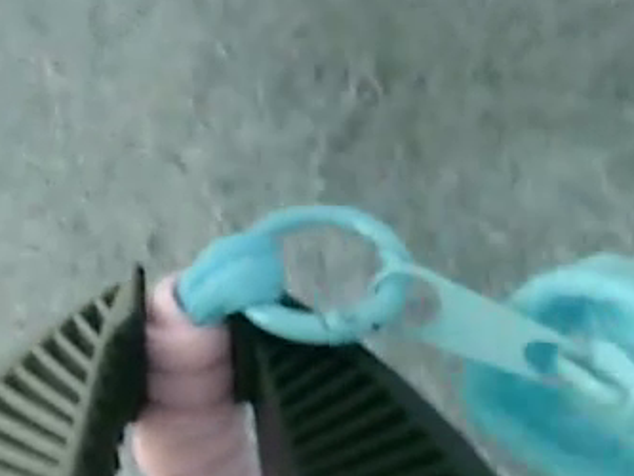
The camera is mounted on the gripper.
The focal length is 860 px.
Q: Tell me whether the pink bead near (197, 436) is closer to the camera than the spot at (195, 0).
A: Yep
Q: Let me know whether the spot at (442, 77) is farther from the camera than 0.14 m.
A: Yep
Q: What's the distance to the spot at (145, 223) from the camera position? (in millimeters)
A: Around 266 mm
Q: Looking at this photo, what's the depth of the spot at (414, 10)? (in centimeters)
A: Around 26.6 cm
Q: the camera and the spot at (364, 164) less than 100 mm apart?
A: Nope
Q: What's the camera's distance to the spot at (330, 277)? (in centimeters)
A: Around 26.4 cm
